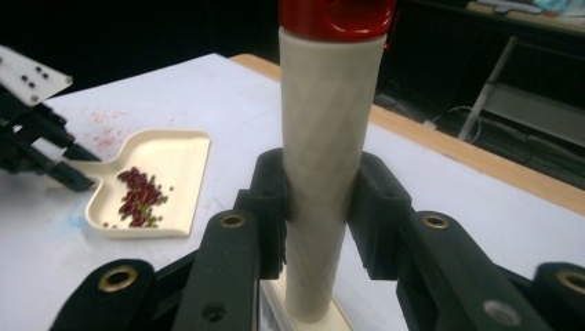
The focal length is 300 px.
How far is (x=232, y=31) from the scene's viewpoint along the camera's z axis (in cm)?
151.8

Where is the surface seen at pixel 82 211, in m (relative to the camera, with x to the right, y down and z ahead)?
(-0.226, 0.050, 0.320)

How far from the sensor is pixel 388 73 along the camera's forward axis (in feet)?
6.624

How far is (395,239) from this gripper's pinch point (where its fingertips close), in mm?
42

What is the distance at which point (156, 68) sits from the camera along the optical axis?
1305 millimetres

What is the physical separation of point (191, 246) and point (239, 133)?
8.06 inches

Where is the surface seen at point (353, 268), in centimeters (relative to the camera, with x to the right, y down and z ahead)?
(5.5, 9.2, 26.8)

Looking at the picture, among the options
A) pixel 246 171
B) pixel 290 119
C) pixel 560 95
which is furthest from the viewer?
pixel 560 95

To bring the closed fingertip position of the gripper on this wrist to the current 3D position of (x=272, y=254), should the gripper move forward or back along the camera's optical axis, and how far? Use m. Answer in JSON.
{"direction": "back", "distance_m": 0.033}

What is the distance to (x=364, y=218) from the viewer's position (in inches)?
3.22

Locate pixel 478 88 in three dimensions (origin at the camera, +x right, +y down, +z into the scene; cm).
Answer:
(96.7, -39.7, 154.9)

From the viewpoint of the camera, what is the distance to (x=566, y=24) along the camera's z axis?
879 millimetres

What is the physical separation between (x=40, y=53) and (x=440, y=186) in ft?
4.049

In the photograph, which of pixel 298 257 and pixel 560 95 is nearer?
pixel 298 257

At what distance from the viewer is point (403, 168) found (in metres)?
0.414

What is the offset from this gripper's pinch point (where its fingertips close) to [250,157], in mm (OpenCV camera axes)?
(-65, -17, 297)

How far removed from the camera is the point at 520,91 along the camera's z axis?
1.406 meters

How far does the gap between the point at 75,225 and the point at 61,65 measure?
3.312 feet

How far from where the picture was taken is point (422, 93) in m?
1.838

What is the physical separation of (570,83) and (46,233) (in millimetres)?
1819

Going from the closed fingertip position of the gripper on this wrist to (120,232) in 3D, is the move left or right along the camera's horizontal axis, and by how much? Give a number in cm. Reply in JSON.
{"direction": "left", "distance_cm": 17.6}

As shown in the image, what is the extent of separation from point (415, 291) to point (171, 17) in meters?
1.454

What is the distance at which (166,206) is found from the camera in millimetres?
334

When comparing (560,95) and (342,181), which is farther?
(560,95)

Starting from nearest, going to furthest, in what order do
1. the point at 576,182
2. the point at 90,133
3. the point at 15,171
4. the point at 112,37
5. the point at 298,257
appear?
the point at 298,257, the point at 15,171, the point at 90,133, the point at 112,37, the point at 576,182

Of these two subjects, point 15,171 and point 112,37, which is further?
point 112,37

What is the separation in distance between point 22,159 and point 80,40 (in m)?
0.994
